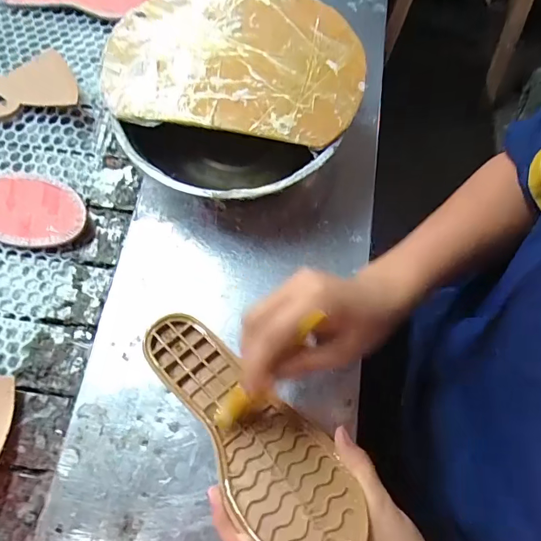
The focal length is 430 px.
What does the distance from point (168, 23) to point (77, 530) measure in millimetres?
456

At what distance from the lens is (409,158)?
194.4cm

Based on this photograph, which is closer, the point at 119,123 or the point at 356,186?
the point at 119,123

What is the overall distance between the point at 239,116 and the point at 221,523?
1.078 feet

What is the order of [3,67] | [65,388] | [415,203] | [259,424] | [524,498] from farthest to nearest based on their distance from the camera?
[415,203]
[3,67]
[65,388]
[259,424]
[524,498]

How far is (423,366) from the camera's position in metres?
0.414

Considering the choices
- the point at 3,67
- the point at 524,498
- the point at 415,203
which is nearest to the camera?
the point at 524,498

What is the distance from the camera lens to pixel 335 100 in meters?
0.398

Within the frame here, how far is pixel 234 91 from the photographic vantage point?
404 mm

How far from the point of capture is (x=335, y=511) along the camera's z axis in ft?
0.893

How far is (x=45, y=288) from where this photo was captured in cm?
42.6

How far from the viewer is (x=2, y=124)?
0.501 metres

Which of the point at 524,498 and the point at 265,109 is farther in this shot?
the point at 265,109

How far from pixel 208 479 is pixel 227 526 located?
62mm

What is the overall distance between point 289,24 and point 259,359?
34.5cm

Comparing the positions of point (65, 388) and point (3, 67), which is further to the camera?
point (3, 67)

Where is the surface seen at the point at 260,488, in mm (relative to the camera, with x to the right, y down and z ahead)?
(-7, 152, 290)

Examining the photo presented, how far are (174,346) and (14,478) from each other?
0.576ft

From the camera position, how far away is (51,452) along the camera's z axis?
36.3cm

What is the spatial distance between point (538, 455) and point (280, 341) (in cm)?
17.1

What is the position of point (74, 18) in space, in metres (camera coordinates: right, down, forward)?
(-0.252, -0.323, 0.576)

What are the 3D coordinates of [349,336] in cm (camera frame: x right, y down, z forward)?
(5.2, 4.4, 28.0)

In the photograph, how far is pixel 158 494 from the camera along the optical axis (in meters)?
0.327
